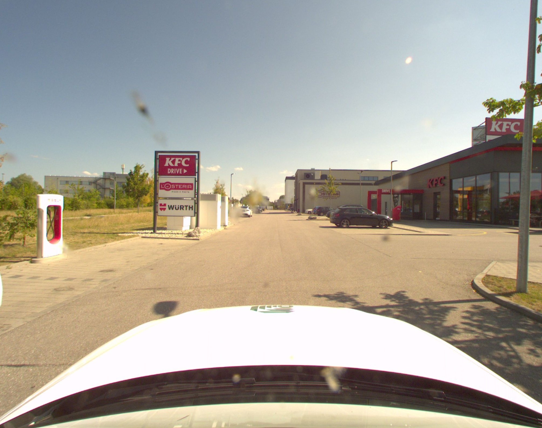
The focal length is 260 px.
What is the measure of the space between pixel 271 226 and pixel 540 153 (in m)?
21.3

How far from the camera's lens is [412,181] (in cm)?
3242

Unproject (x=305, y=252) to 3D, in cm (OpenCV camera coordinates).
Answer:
(115, 126, 893)

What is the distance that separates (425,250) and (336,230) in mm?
6925

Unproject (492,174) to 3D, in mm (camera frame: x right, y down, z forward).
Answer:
(17275, -3102, 20626)

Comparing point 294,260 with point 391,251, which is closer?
point 294,260

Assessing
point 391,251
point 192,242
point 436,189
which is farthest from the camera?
point 436,189

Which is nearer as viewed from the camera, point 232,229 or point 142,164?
point 232,229

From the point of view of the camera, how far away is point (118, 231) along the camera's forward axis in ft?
46.6

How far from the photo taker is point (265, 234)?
14.1 metres

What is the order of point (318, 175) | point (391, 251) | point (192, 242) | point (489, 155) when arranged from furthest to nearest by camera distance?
point (318, 175)
point (489, 155)
point (192, 242)
point (391, 251)

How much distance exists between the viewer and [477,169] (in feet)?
72.3

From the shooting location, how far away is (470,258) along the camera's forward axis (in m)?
7.87

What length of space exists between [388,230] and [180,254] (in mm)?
12658

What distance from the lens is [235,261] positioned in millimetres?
7459

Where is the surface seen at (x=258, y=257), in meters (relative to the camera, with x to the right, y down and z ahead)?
(-0.39, 1.29, 8.05)

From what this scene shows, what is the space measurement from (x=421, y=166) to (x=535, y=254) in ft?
78.4

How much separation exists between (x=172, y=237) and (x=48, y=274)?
685 centimetres

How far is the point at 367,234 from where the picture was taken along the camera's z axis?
13.5 metres

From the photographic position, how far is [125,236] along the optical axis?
12531mm

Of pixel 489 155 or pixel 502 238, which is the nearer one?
pixel 502 238

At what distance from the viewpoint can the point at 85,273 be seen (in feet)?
20.1

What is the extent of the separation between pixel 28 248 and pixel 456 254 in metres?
14.0
